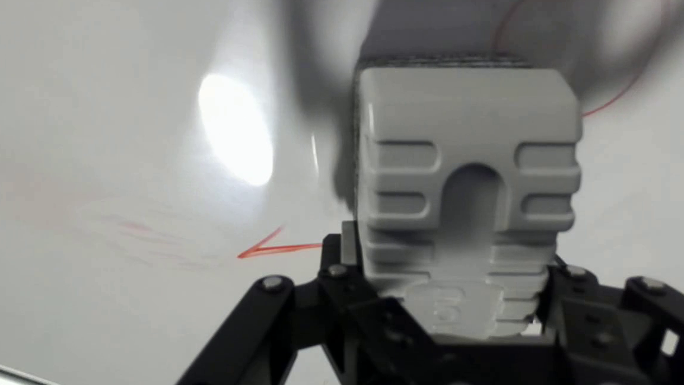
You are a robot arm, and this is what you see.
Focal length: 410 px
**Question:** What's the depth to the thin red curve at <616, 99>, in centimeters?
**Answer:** Depth: 14.2 cm.

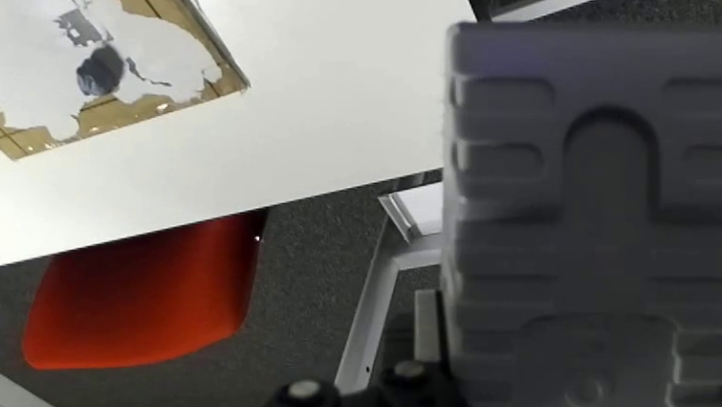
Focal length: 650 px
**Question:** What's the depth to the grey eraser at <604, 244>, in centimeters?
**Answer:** Depth: 11.9 cm.

